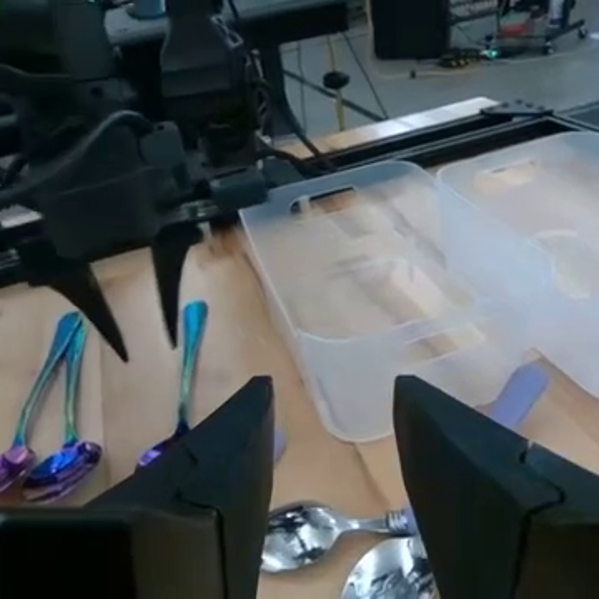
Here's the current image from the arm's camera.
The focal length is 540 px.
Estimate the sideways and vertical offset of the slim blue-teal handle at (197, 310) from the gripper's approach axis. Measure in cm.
left 8.6, down 10.4
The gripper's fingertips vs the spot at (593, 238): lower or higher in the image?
Lower.
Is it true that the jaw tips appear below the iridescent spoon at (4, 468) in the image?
No.
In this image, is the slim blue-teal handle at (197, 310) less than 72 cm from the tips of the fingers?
Yes.
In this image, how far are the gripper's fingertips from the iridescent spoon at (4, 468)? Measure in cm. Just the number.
27.3
